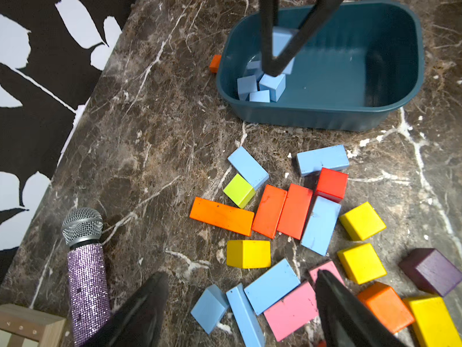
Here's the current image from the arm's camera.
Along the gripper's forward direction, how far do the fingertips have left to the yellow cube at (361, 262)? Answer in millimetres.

Depth-wise, along the approach, the yellow cube at (361, 262) lies in front of the fingers by 72 mm.

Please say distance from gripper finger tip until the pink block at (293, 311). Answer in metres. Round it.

The gap from the gripper tips to the pink block at (293, 311) is around 0.16 m.

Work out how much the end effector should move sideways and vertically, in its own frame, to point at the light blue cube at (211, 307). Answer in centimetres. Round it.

To line the gripper up with the light blue cube at (211, 307) in its own frame, it should move 3 cm to the left and 14 cm down.

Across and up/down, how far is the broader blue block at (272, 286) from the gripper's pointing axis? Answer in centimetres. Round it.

To line the gripper up with the broader blue block at (272, 286) in its own frame, it should move 4 cm to the right and 12 cm down.

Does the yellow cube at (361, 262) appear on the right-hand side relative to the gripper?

Yes

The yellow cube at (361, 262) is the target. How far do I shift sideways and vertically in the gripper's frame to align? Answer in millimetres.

The sideways and vertical offset from the gripper's axis to the yellow cube at (361, 262) is 125 mm to the right and 79 mm down.

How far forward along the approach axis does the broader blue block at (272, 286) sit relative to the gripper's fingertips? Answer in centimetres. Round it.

Along the tool axis, the broader blue block at (272, 286) sits beyond the tool tip by 8 cm.

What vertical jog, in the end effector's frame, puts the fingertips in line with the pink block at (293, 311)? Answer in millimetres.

The gripper's vertical error to the pink block at (293, 311), expressed in its own frame, is 133 mm down.

